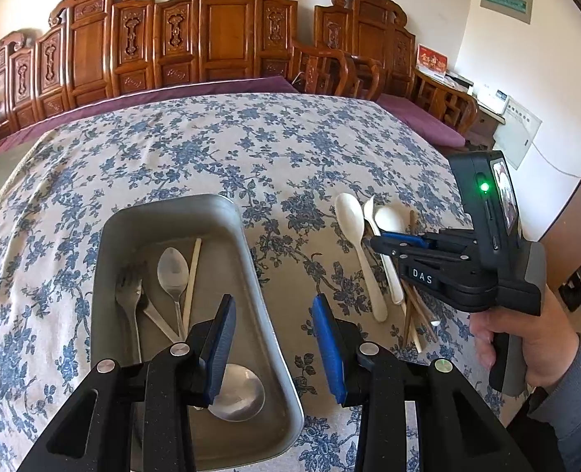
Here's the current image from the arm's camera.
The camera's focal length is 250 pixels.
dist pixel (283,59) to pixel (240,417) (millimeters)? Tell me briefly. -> I get 1373 millimetres.
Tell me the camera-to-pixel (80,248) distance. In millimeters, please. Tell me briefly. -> The depth is 214 millimetres.
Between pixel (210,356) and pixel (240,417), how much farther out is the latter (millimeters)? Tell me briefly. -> Looks like 59 millimetres.
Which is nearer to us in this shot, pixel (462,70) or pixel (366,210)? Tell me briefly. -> The closer one is pixel (366,210).
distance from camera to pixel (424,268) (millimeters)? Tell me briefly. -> 166 millimetres or so.
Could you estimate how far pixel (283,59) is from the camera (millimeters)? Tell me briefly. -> 1061 millimetres, roughly.
